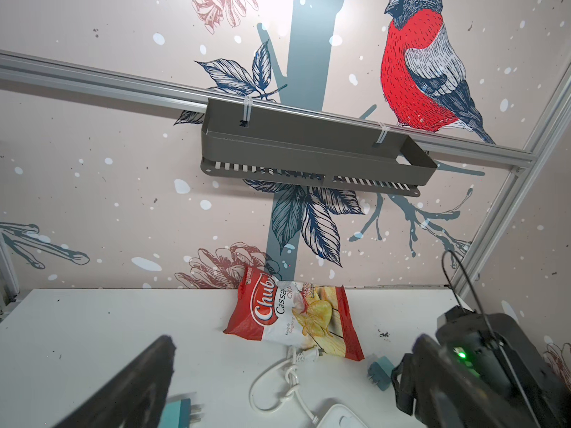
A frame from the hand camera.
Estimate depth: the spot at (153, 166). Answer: about 492 mm
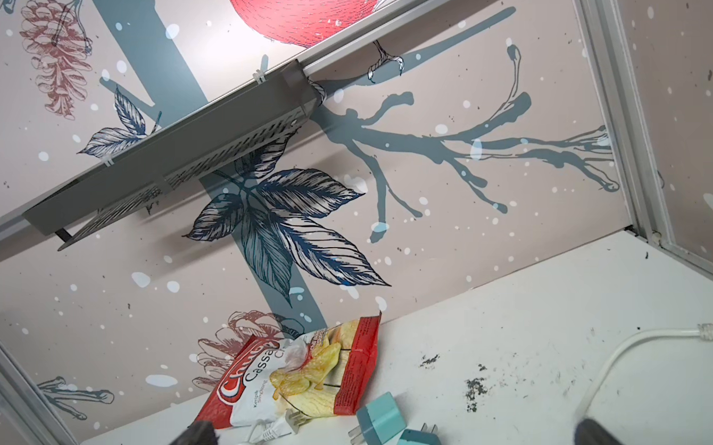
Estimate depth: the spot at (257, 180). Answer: about 645 mm
